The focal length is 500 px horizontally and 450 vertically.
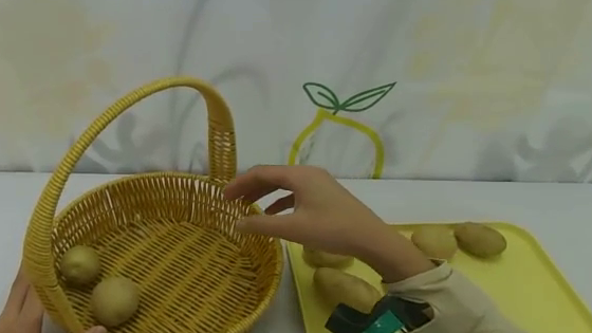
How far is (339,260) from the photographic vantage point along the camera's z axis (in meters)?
0.58

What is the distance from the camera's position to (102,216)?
0.56 meters

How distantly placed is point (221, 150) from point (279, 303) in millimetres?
196

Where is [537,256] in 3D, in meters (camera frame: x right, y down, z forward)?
(0.263, 0.112, 0.625)

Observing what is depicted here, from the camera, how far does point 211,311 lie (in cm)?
51.5

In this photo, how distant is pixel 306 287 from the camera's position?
1.819 feet

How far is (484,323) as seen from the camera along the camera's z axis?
0.38 meters

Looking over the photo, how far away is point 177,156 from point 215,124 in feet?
0.68

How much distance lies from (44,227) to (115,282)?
188mm

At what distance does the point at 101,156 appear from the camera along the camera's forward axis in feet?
2.19

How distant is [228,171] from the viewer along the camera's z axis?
54.5 centimetres

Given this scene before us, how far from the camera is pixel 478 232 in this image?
61.9cm

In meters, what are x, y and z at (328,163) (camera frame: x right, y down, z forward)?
(0.041, -0.004, 0.700)

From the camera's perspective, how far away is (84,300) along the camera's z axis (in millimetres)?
492

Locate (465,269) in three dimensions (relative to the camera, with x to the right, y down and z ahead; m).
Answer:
(0.186, 0.130, 0.619)
